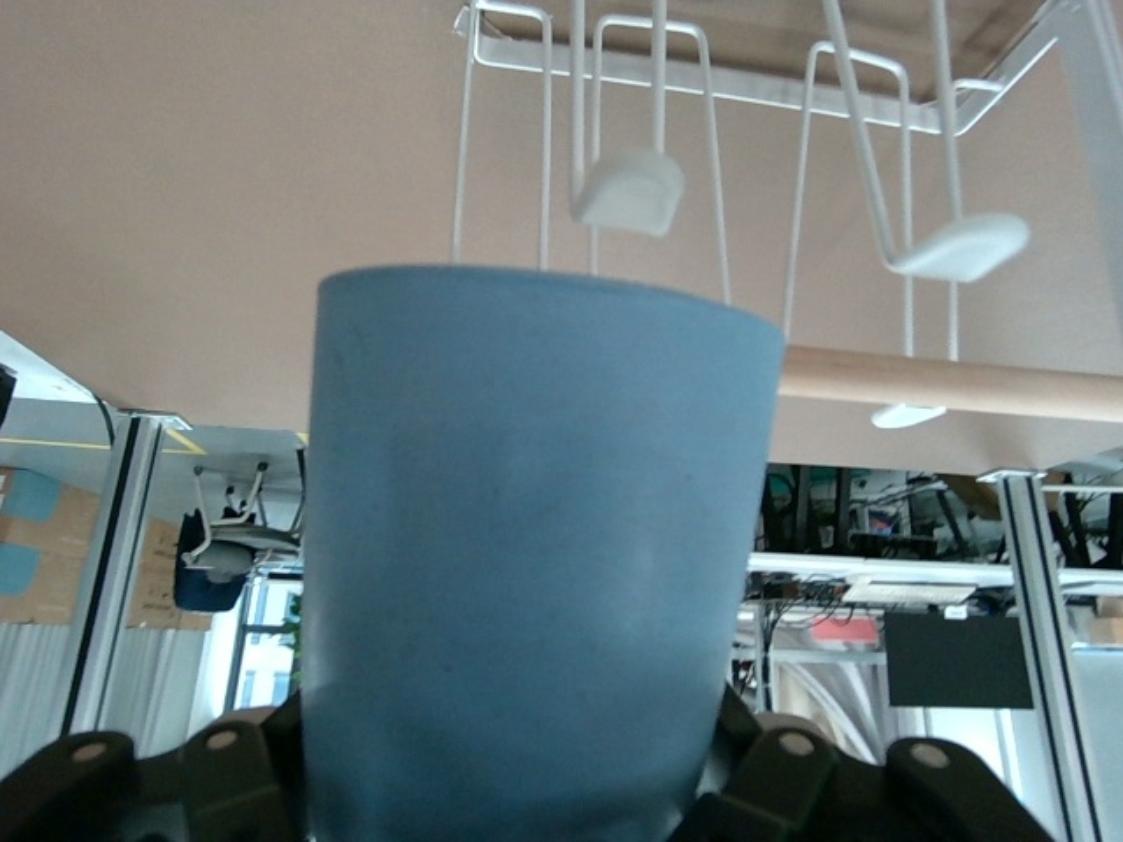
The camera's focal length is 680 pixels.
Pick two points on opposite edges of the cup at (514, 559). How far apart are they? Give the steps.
Real span ≈ 6.9 cm
Endpoints: (306, 549), (744, 572)
Span in pixels = sqrt((744 - 306)^2 + (572 - 549)^2) = 439 px
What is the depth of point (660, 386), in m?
0.089
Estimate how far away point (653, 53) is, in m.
0.281
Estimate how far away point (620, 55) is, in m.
0.291
